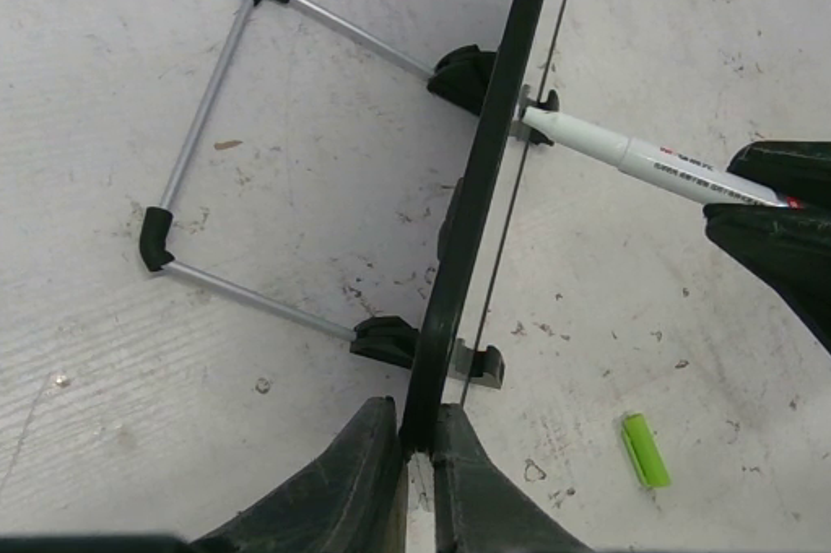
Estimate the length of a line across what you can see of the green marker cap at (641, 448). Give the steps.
True size ≈ 4.2 cm
Opposite edges: (629, 415), (657, 488)
Apparent size = √((657 − 629)² + (488 − 415)²) = 78 px
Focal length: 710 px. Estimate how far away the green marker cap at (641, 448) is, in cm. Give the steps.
Distance = focal length × true size ÷ apparent size = 710 × 4.2 ÷ 78 = 38.2 cm
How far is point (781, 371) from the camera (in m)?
0.451
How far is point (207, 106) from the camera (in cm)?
31.2
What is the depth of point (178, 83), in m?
0.309
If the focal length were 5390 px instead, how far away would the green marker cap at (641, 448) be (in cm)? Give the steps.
Distance = focal length × true size ÷ apparent size = 5390 × 4.2 ÷ 78 = 290.2 cm
